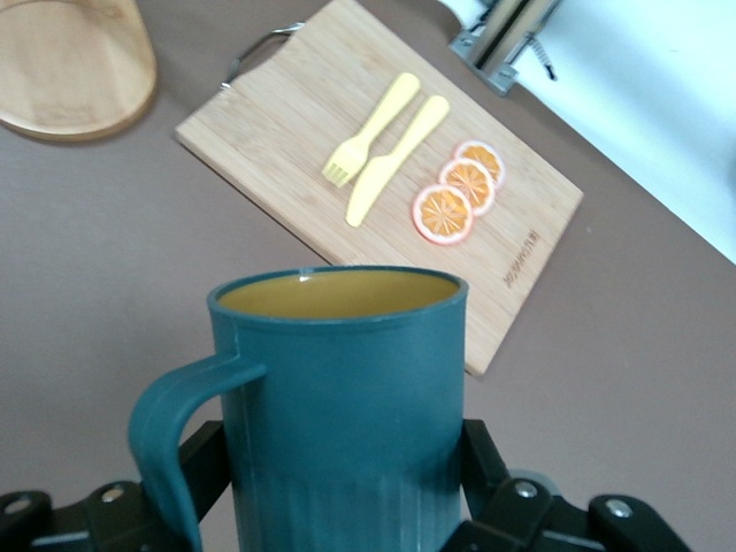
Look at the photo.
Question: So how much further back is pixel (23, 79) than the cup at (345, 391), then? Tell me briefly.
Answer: Compared with the cup at (345, 391), pixel (23, 79) is farther from the lens by 9.4 inches.

